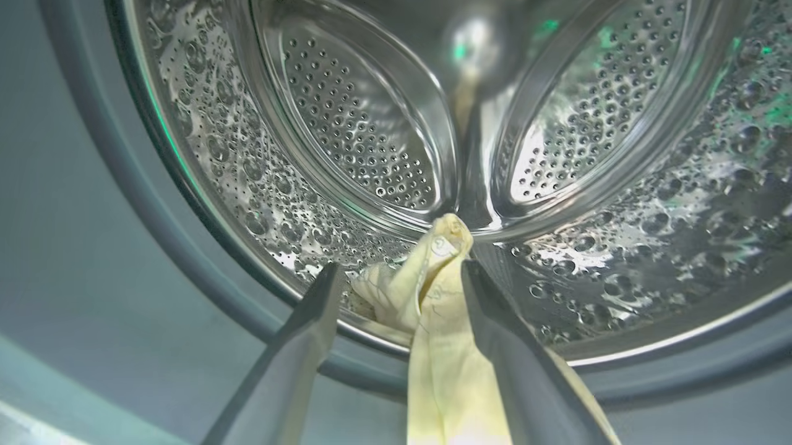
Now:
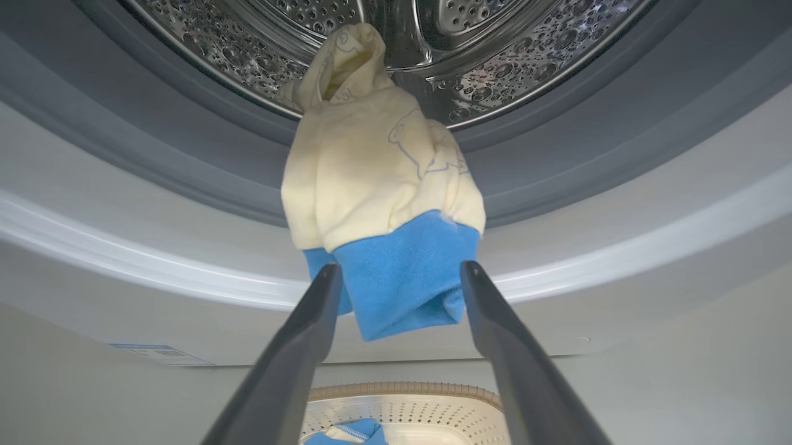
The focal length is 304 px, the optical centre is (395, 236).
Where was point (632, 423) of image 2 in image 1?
out of view
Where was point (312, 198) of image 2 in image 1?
out of view
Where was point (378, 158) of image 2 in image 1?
out of view
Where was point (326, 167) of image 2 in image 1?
out of view
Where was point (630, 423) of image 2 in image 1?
out of view
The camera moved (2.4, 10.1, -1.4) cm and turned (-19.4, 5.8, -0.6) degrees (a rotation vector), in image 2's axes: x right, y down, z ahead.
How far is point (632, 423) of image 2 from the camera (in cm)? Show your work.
In image 1: out of view, so can't triangulate
Depth by eye ~ 44.8 cm
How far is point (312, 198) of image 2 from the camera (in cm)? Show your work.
In image 1: out of view, so can't triangulate
Depth by eye ~ 12.8 cm
